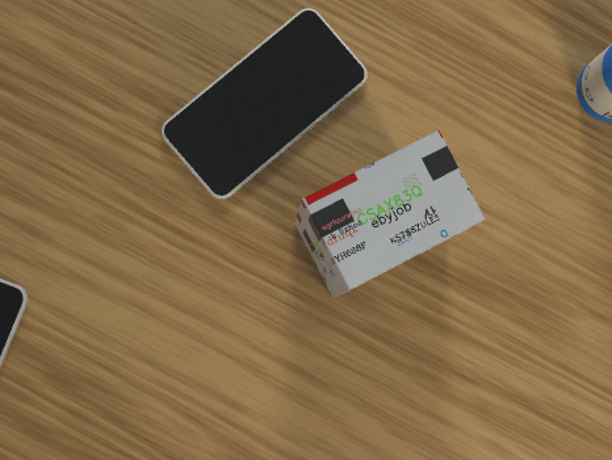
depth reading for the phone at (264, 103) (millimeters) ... 882
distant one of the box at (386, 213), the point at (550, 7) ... point at (550, 7)
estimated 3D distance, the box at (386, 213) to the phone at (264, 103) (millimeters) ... 191
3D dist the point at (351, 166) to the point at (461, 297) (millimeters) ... 127
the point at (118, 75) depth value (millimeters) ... 888
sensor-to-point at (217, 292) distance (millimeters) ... 876
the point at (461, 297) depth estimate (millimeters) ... 883
